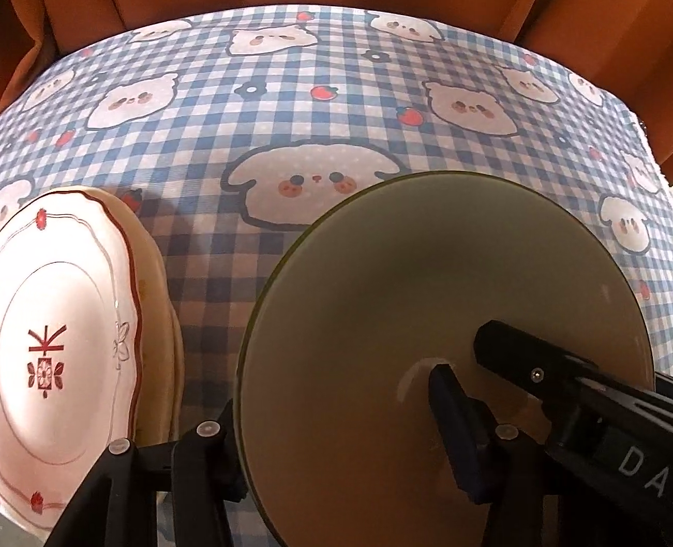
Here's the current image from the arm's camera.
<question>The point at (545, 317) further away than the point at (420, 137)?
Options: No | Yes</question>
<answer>No</answer>
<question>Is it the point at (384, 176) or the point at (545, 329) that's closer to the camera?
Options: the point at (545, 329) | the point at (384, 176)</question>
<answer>the point at (545, 329)</answer>
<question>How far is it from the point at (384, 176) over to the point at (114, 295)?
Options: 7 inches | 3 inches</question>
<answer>7 inches</answer>
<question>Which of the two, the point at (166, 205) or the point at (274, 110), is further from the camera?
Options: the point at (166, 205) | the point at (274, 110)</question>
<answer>the point at (274, 110)</answer>
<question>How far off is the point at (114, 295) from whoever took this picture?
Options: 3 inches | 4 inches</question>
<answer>4 inches</answer>
